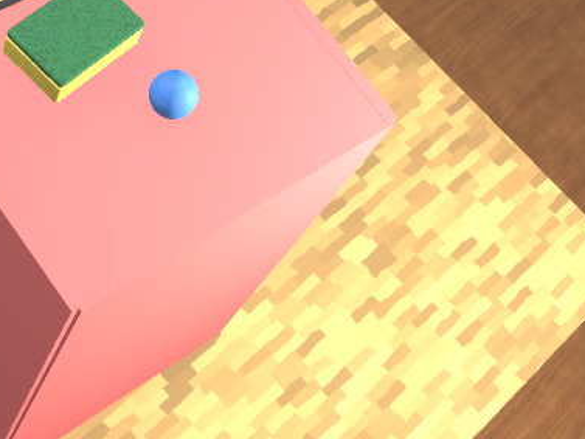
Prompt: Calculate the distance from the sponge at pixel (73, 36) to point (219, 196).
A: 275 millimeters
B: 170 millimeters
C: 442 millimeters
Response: B: 170 millimeters

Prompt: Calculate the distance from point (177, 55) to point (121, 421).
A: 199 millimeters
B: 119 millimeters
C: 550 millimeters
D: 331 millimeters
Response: C: 550 millimeters

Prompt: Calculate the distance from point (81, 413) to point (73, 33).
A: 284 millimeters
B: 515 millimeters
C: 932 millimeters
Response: B: 515 millimeters

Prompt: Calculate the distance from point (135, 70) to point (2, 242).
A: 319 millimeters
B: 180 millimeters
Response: B: 180 millimeters

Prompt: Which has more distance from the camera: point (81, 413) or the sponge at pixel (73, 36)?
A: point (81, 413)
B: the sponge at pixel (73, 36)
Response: A: point (81, 413)

